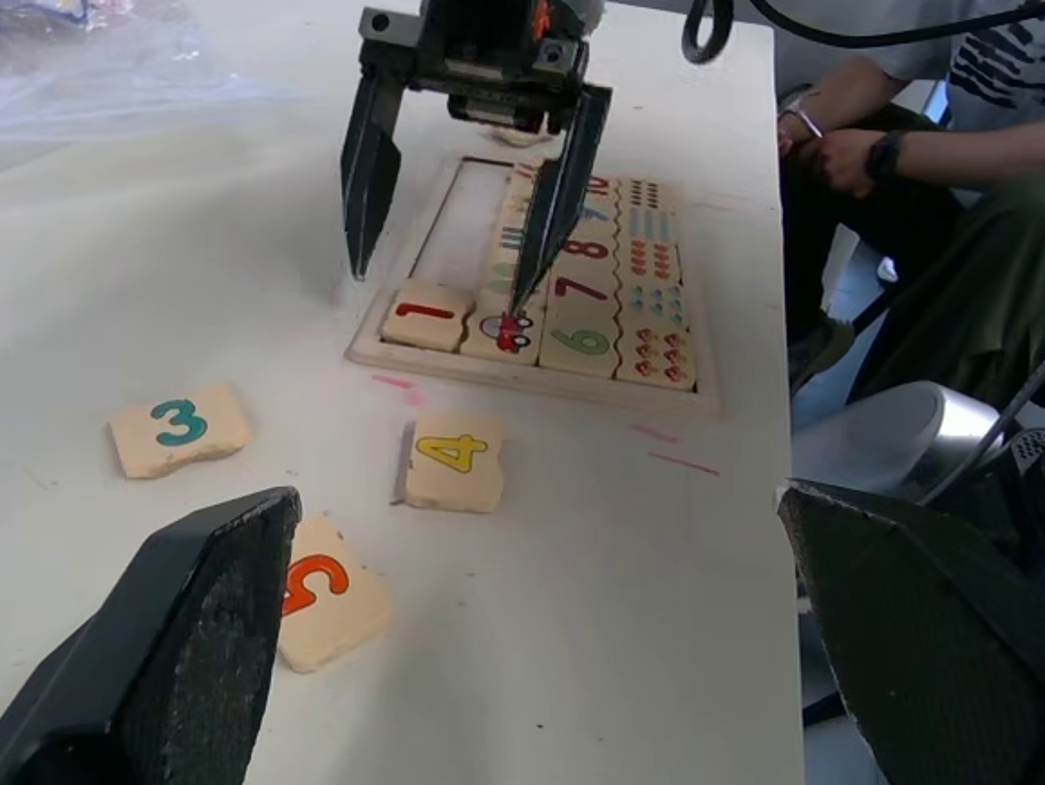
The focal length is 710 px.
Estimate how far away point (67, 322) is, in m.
0.25
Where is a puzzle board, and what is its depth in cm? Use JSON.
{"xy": [611, 324], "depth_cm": 27.3}
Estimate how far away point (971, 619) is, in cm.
6.5
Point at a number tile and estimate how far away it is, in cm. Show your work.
Position in the image: (203, 425)
Opposite edges: (118, 450), (243, 413)
Size in the image = √((243 - 118)² + (450 - 413)²) = 130 px
Real size ≈ 3.7 cm
Depth = focal length · real size / size in the image = 710 · 3.7 / 130 = 20.2 cm
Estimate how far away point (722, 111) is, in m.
0.50
